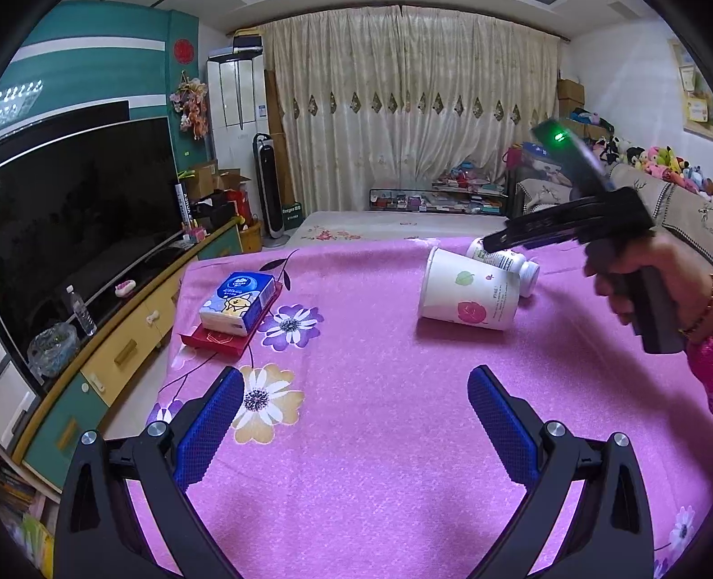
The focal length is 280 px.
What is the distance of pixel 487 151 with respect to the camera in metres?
2.292

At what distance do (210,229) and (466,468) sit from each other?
6.328 ft

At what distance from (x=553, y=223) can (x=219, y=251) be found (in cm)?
188.0

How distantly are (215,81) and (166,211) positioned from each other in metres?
1.254

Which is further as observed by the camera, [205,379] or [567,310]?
[567,310]

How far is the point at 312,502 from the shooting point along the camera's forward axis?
122 millimetres

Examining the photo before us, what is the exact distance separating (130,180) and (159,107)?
798 millimetres

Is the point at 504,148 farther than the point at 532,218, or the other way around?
the point at 504,148

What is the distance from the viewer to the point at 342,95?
2.179 metres

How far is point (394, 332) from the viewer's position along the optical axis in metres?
0.244

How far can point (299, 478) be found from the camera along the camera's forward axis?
135mm

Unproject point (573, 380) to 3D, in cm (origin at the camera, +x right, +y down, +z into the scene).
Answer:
(18.6, 7.6, 17.4)

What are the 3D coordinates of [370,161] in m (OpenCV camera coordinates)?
(0.148, -1.285, 2.584)

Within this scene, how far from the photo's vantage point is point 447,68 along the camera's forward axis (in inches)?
74.87

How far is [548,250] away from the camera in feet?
1.125

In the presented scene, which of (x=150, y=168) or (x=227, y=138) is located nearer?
(x=150, y=168)

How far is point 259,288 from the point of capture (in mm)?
267
